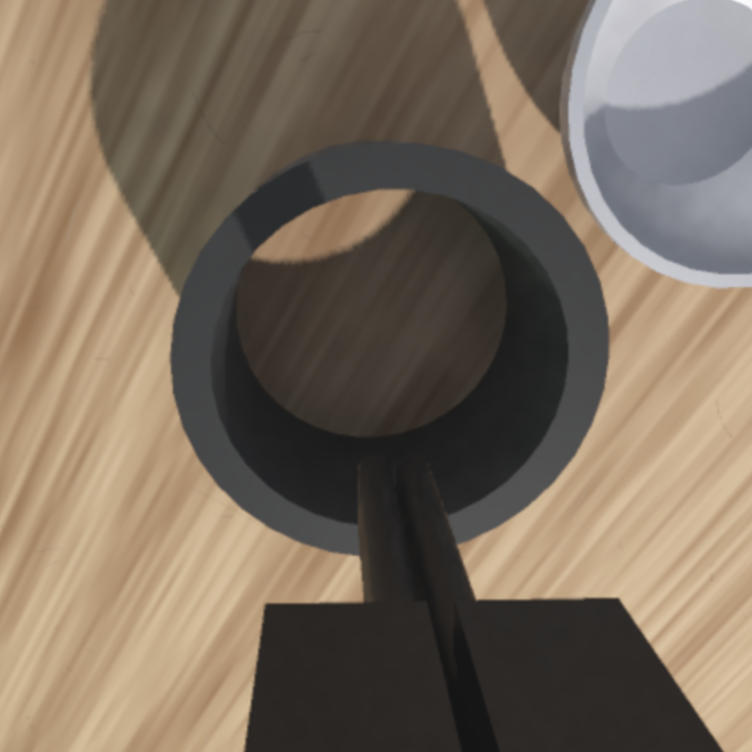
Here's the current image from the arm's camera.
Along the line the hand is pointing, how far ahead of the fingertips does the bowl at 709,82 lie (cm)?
Around 7.4 cm

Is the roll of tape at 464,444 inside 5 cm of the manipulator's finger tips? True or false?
False

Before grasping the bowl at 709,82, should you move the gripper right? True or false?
True

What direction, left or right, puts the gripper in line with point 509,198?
Right

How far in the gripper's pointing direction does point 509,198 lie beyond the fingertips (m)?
Around 0.031 m

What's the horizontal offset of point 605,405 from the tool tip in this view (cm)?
Right 7.1 cm

